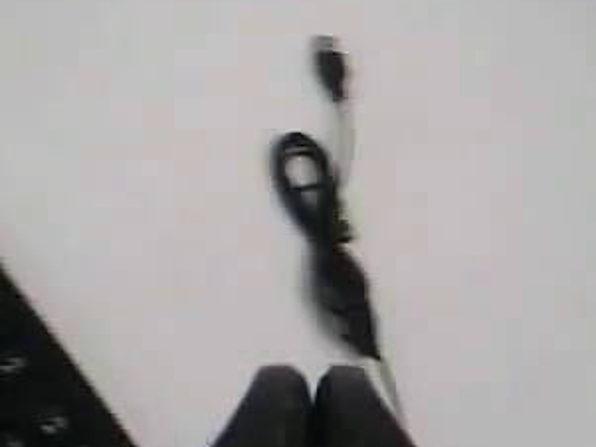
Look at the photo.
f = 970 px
**what is distance of the surface at [379, 6] to the camera
Answer in centimeters.**
51.8 cm

**Nearer to camera: the surface at [446, 390], or the surface at [387, 113]?**
the surface at [446, 390]

**Q: distance between the surface at [242, 220] and the surface at [220, 204] (centimeters)?**
1.3 cm

**So how far away from us is the surface at [242, 220] in this picture (centimeters)?**
44.3 cm

**How far from the camera would you say the surface at [414, 190] is (centimeters)?**
46.6 cm

**does the camera sit more than 30 cm from the surface at [228, 127]**
yes

